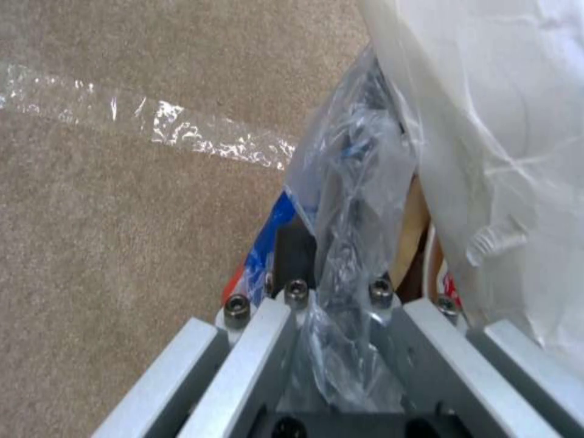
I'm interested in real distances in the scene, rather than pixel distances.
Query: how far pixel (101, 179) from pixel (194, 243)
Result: roughly 0.112 meters
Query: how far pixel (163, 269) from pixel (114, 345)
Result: roughly 0.070 meters
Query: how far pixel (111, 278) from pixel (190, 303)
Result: roughly 0.080 meters
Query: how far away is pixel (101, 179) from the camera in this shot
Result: roughly 0.319 meters
